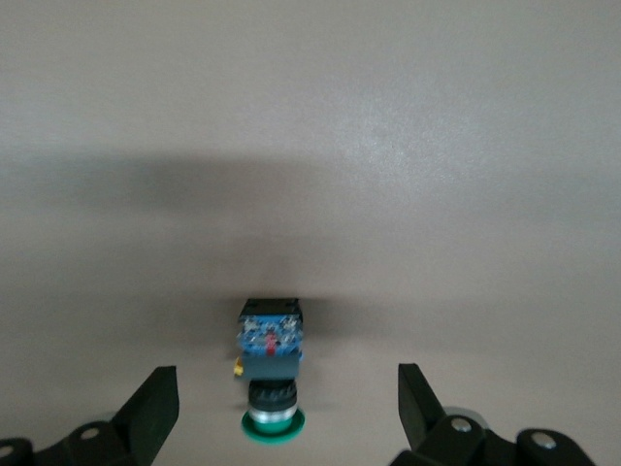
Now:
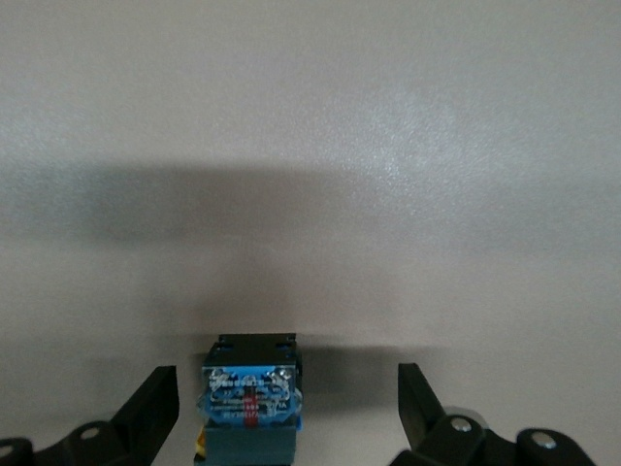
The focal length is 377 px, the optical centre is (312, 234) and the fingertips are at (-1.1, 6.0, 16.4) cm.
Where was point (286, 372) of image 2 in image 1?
[293, 319]
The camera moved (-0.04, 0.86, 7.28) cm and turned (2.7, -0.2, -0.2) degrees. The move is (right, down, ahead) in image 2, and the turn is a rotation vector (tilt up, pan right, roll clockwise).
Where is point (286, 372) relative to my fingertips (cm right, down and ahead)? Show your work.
In image 1: (293, 319)
Lens distortion: small
With the camera's turn undone = (293, 319) rotated by (-2.7, 0.2, 0.2) degrees = (294, 338)
Shift in y = 338 - 372 = -34 px
Pixels from centre = 338 - 234 = 104 px
Depth = (focal length · move down - pixels from centre · move ahead) / shift = (377 · 0.86 - 104 · 7.28) / (-34) = (324.22 - 757.12) / (-34) = -432.9 / (-34) = 12.7 cm
Right of the camera = (x - centre x) · depth / focal length = (286 - 312) · 12.7 / 377 = -0.9 cm
Down from the camera = (y - centre y) · depth / focal length = (372 - 234) · 12.7 / 377 = 4.6 cm
From the fingertips = (right, down, depth) - fingertips = (-0.9, 4.6, 12.7) - (-1.1, 6.0, 16.4) = (0.2, -1.4, -3.7) cm
Would the fingertips close on that exact spot? maybe
